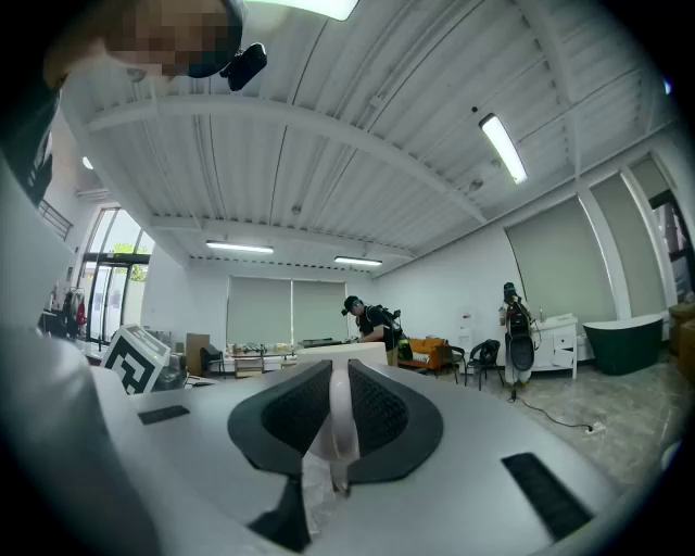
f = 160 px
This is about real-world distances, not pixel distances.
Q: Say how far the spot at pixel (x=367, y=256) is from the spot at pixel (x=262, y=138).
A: 3.47 metres
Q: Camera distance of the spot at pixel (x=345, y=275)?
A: 5.24 metres
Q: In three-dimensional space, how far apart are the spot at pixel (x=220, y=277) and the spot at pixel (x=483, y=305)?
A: 6.00 metres
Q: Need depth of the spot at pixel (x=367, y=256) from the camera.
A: 4.28 metres
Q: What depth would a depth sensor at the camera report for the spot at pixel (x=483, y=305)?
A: 2.55 metres
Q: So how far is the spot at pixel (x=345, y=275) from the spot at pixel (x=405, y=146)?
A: 4.11 metres
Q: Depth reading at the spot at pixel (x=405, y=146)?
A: 1.39 metres
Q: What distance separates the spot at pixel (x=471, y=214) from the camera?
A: 2.23 metres
